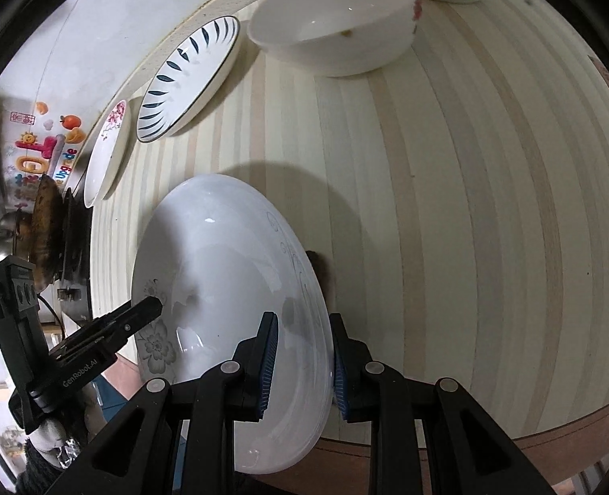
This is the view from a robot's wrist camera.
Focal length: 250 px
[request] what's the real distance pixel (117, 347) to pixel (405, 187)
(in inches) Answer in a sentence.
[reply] I'd say 8.5in.
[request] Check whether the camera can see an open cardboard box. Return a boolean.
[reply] False
